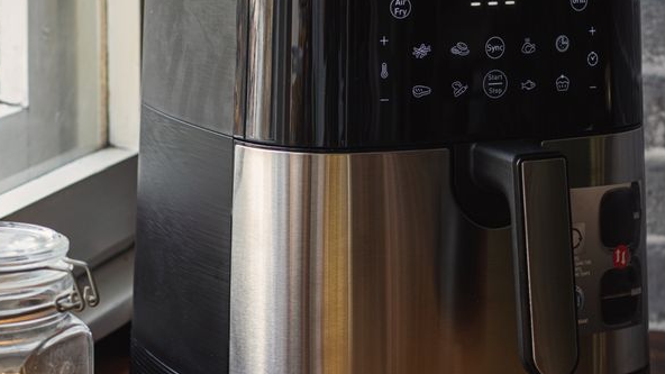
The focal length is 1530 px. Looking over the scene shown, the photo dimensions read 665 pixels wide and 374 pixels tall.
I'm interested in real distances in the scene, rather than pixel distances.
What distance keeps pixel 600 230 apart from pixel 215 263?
25cm

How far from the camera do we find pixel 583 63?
99 cm

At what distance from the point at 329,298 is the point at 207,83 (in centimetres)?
17

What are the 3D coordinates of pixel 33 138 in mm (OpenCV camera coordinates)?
(-252, -41, 1277)

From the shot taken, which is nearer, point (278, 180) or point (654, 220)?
point (278, 180)

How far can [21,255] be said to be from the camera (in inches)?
33.1

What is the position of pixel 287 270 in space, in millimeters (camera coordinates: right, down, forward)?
(-28, 51, 934)

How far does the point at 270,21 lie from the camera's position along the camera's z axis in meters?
0.93

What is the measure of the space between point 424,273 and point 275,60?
0.16m

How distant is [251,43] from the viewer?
3.09ft

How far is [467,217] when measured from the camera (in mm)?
950

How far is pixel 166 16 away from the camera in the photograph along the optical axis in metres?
1.05

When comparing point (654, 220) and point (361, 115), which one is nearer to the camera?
point (361, 115)

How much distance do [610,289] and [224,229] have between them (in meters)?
0.25

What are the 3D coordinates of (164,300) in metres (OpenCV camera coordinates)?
(-0.12, 0.08, 1.06)

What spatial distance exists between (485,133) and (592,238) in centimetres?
11

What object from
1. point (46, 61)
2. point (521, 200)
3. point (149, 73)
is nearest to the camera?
point (521, 200)

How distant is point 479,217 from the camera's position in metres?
0.95

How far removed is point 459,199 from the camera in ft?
3.11

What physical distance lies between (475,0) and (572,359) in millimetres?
224

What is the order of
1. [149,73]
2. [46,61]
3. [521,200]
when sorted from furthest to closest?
[46,61], [149,73], [521,200]

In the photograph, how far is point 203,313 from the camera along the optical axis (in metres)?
1.00
